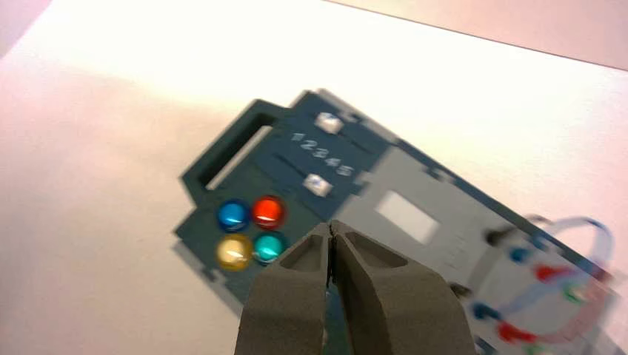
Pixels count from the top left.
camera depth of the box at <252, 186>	311 mm
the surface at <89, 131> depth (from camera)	459 mm
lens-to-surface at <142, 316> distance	361 mm
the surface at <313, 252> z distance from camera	101 mm
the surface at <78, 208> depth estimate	415 mm
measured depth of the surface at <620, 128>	377 mm
